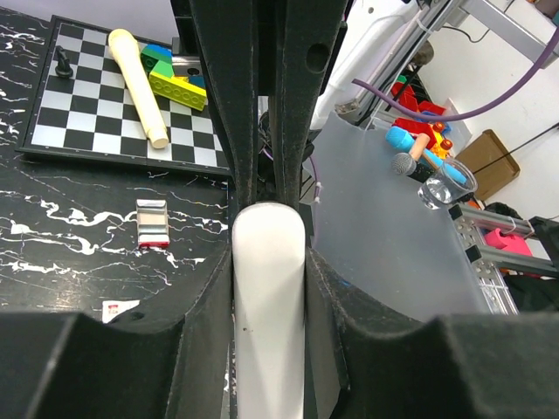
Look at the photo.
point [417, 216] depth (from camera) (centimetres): 73
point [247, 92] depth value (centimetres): 12
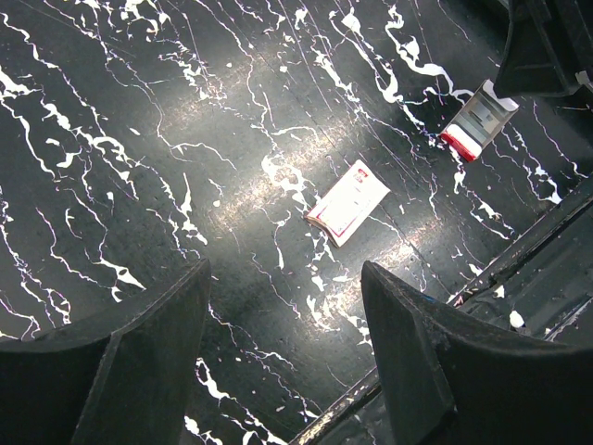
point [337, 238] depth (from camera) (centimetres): 31
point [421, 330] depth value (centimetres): 8
